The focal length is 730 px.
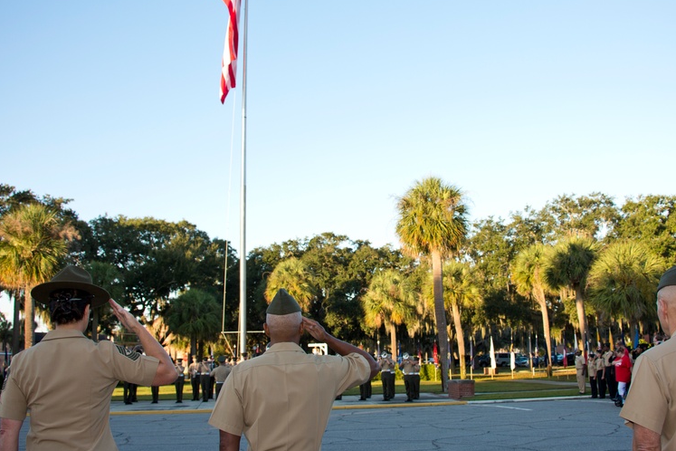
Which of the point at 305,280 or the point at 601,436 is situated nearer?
the point at 601,436

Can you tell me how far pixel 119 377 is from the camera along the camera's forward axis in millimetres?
4182

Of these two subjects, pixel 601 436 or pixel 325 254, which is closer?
pixel 601 436

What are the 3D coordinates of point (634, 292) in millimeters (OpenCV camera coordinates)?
(15279, 3478, 37122)

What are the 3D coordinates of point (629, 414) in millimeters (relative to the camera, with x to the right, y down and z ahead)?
(1395, 904, 3470)

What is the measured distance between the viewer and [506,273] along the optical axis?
219 ft

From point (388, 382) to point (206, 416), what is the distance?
7624mm

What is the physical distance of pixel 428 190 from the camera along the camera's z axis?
110 feet

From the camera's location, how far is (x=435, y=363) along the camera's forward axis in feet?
164

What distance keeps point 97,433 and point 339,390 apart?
4.45ft

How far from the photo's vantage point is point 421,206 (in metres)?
33.4

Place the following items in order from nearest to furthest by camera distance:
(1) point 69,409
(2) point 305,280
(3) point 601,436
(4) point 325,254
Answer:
(1) point 69,409 → (3) point 601,436 → (2) point 305,280 → (4) point 325,254

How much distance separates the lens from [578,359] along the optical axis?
26.9m

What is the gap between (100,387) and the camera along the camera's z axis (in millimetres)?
4138

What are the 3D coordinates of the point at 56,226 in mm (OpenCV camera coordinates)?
(-12626, 48, 33745)

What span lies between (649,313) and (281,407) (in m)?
41.2

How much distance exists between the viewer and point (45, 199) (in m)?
56.9

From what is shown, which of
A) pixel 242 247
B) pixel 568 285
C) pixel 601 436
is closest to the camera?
pixel 601 436

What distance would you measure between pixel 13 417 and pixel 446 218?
29.6 meters

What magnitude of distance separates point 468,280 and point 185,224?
111 feet

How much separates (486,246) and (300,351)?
65.1m

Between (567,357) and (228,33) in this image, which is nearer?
(228,33)

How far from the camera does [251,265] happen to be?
68978 millimetres
